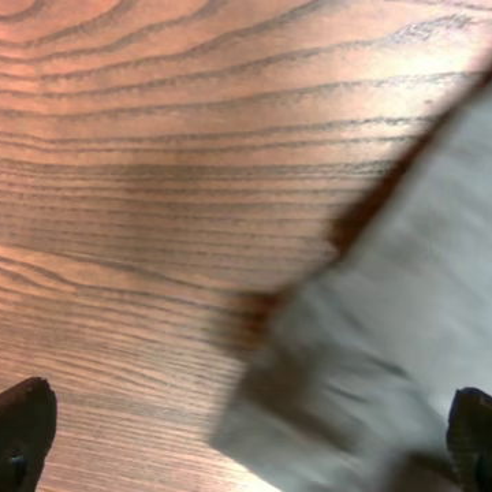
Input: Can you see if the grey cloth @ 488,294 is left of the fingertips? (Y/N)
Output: N
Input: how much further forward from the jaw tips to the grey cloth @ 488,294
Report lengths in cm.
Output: About 9.4 cm
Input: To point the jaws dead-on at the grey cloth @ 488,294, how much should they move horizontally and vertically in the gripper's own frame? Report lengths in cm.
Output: Right by 10.3 cm / down by 3.1 cm
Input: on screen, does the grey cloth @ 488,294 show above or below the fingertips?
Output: Above
